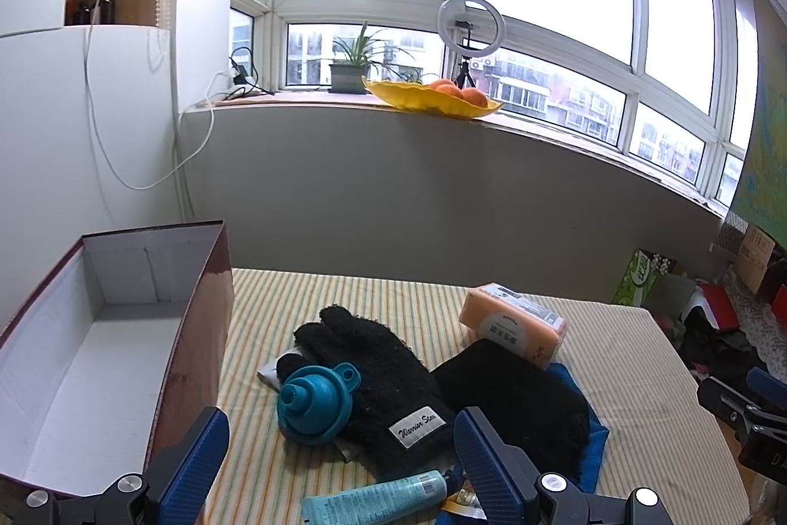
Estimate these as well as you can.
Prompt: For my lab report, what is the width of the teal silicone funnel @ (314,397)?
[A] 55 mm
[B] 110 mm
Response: [A] 55 mm

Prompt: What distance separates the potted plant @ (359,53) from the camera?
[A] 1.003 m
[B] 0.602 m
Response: [A] 1.003 m

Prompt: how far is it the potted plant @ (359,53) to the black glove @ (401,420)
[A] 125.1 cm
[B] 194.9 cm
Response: [A] 125.1 cm

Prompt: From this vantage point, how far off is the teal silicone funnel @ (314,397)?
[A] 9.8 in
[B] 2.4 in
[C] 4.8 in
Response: [A] 9.8 in

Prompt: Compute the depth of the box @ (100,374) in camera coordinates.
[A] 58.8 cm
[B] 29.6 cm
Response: [B] 29.6 cm

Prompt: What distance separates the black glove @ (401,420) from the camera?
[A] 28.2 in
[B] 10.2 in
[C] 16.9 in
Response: [B] 10.2 in

